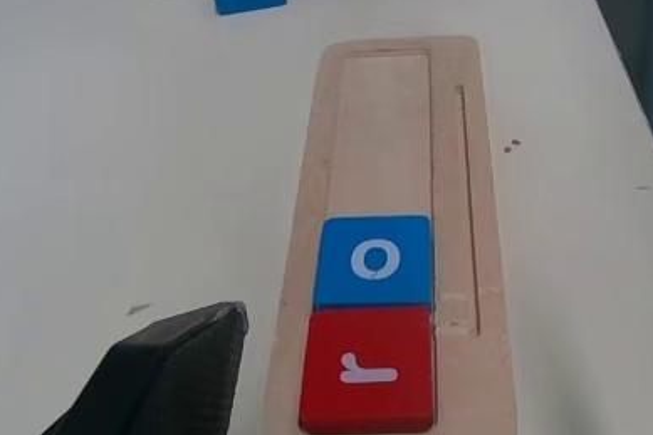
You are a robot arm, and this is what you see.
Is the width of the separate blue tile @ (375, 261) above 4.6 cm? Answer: No
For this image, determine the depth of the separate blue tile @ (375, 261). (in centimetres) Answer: 18.0
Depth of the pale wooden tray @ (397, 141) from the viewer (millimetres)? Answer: 222
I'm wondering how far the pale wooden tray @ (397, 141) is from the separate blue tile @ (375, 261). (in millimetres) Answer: 58
